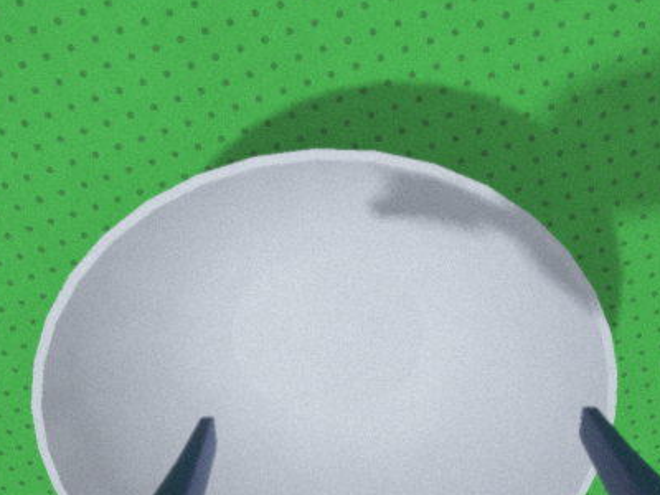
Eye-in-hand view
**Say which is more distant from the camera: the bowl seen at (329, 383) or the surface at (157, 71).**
The bowl seen at (329, 383).

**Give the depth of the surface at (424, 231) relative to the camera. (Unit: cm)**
23.7 centimetres.

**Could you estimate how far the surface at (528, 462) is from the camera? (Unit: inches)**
9.7 inches.

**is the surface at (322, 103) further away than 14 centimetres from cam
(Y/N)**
Y.

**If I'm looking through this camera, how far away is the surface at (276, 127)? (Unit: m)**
0.237 metres.

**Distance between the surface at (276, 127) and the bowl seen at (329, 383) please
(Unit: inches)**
4.5 inches.

